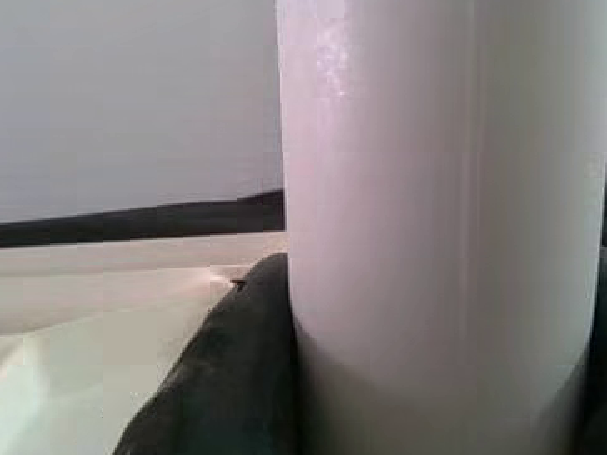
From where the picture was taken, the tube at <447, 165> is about 6cm away.
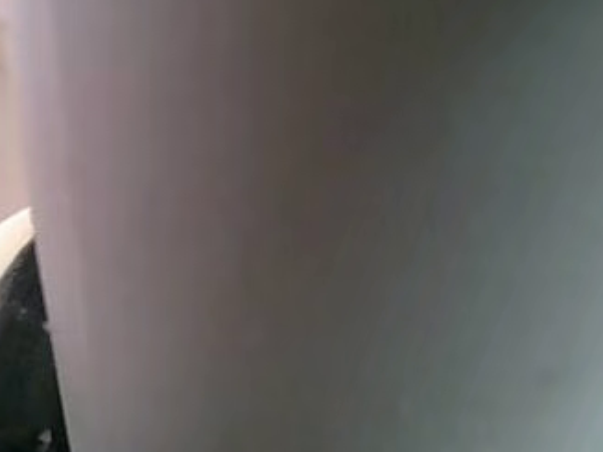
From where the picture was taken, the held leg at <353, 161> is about 5cm away.
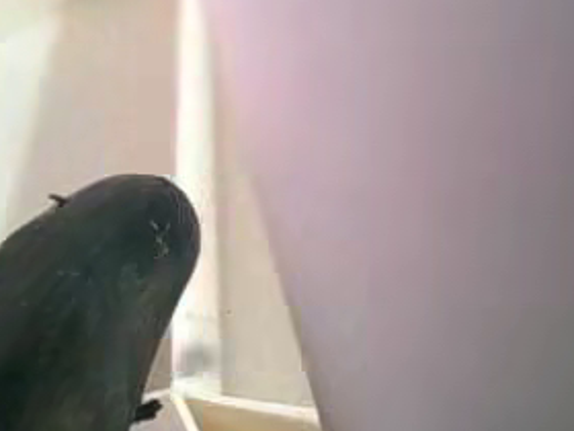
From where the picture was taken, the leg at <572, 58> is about 3cm away.
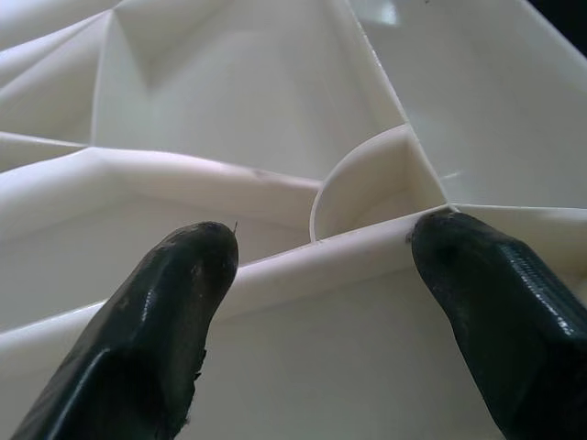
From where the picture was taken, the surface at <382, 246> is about 10cm away.
